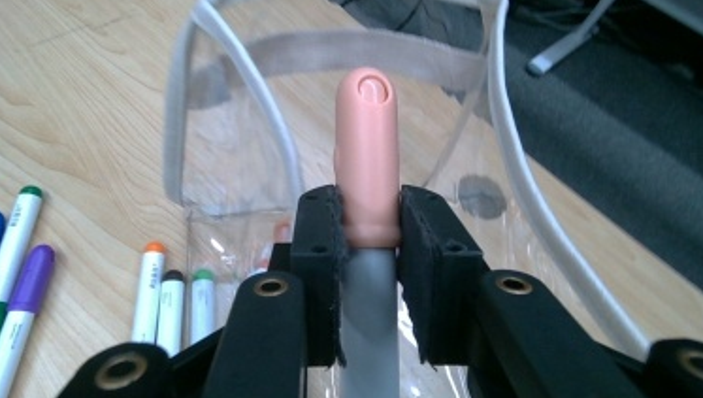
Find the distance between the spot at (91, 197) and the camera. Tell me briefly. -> 31.3 cm from the camera.
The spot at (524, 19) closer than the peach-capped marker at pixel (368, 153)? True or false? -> False.
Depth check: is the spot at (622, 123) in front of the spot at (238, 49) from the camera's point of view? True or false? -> False.
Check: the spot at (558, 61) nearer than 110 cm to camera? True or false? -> False.
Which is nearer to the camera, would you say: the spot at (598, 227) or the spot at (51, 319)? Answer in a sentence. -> I'd say the spot at (51, 319).
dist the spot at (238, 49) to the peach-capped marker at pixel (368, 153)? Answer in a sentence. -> It comes to 7.4 cm.
